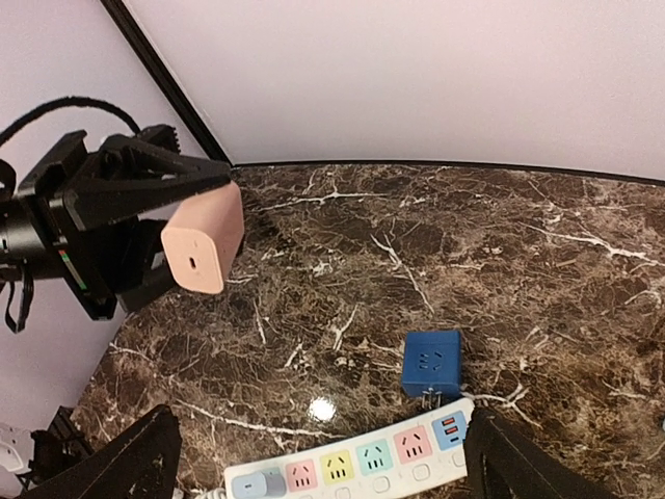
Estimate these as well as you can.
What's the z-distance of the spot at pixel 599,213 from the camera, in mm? around 411 millimetres
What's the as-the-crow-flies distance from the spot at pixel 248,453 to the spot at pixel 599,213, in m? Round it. around 0.59 metres
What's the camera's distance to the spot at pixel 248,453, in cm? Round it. around 40 centimetres
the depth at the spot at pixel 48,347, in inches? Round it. around 22 inches
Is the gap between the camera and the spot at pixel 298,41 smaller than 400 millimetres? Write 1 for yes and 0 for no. 0
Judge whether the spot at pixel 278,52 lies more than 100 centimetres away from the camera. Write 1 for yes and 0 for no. 0
